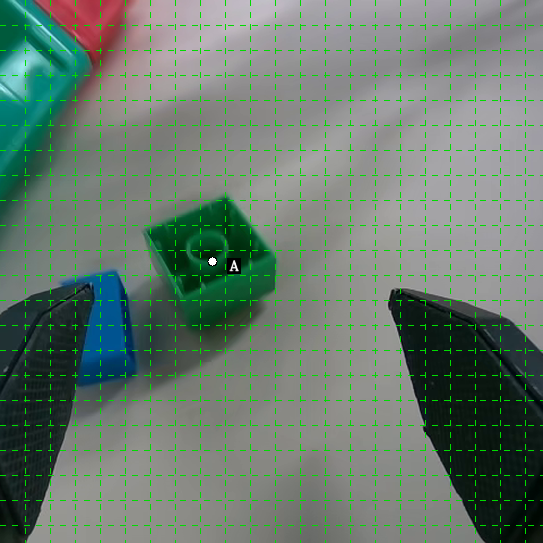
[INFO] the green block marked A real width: 3.4 centimeters
